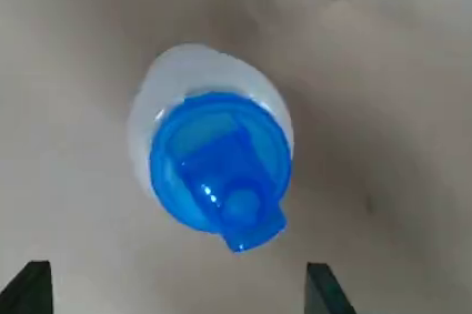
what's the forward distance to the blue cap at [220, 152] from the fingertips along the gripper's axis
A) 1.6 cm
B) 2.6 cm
B
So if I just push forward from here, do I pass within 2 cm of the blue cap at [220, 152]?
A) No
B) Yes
A
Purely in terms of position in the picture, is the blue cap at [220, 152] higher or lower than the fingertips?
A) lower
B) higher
B
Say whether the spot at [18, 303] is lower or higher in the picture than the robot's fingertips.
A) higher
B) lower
B
